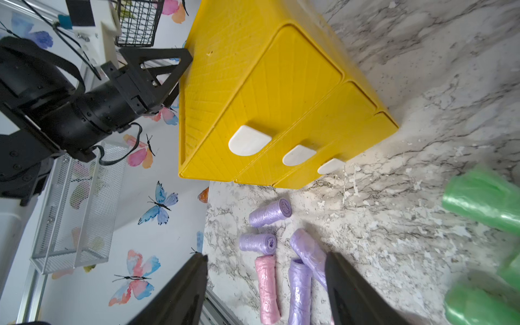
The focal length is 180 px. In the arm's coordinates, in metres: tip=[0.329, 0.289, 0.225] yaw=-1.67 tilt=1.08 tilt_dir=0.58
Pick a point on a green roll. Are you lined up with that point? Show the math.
Green roll: at (474, 201)
Where the gripper would land if lowered vertically: (394, 240)
Gap right in the picture ≈ 0.078 m
Gap up in the picture ≈ 0.038 m
Picture right, in the arm's axes = (cos(yaw), sin(yaw)) = (cos(-1.67), sin(-1.67)) = (-0.099, -0.995)
Picture up, in the arm's axes = (-sin(yaw), cos(yaw)) = (0.995, -0.099)
Move = gap right × picture right + gap up × picture up = 0.078 × (-0.099, -0.995) + 0.038 × (0.995, -0.099) = (0.030, -0.081) m
Target = tip + move = (0.329, 0.289) + (0.030, -0.081) = (0.359, 0.208) m
Distance to move = √(0.030² + (-0.081)²) = 0.086 m
Lined up (within 0.02 m)? 0.086 ≥ 0.02, so no
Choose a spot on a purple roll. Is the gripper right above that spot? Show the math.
Purple roll: at (277, 211)
Where the gripper would land if lowered vertically: (394, 240)
Gap right in the picture ≈ -0.175 m
Gap up in the picture ≈ 0.037 m
Picture right, in the arm's axes = (cos(yaw), sin(yaw)) = (cos(-1.67), sin(-1.67)) = (-0.099, -0.995)
Picture up, in the arm's axes = (-sin(yaw), cos(yaw)) = (0.995, -0.099)
Move = gap right × picture right + gap up × picture up = -0.175 × (-0.099, -0.995) + 0.037 × (0.995, -0.099) = (0.054, 0.170) m
Target = tip + move = (0.329, 0.289) + (0.054, 0.170) = (0.383, 0.459) m
Distance to move = √(0.054² + 0.170²) = 0.178 m
Lined up (within 0.02 m)? 0.178 ≥ 0.02, so no
